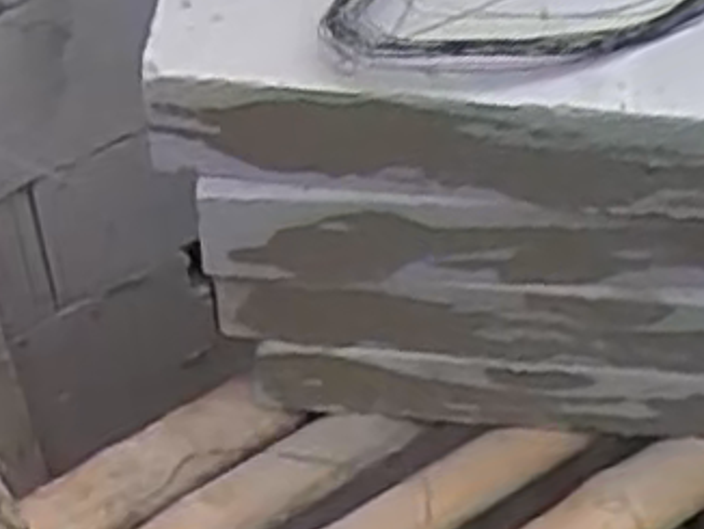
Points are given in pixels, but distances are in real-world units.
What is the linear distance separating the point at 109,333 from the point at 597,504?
57.0cm

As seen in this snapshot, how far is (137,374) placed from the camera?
5.047ft

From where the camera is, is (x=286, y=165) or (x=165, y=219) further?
(x=165, y=219)

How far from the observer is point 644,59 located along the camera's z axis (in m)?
0.912

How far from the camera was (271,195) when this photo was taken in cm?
97.1

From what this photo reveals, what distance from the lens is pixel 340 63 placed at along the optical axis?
86.2cm

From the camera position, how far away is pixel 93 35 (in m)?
1.163

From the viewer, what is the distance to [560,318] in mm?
1071

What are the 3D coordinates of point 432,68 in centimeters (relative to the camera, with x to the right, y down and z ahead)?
(4.9, -12.0, 86.0)

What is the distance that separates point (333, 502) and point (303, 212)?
0.984ft

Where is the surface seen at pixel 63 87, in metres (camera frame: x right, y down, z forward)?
(-0.246, -0.151, 1.182)

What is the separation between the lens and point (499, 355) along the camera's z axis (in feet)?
3.654

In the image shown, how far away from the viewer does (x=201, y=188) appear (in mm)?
962

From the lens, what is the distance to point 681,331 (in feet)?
3.529

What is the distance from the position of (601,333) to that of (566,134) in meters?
0.232

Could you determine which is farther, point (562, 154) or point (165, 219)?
point (165, 219)

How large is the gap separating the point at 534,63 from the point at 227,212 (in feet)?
0.797

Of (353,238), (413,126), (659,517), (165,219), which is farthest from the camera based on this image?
(165,219)

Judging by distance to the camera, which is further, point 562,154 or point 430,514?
point 430,514

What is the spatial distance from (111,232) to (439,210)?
50.3cm

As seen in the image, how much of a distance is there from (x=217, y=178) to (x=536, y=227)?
226mm

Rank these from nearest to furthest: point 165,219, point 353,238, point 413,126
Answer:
point 413,126 < point 353,238 < point 165,219

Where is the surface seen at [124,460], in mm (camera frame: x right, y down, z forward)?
(-192, 165, 1175)
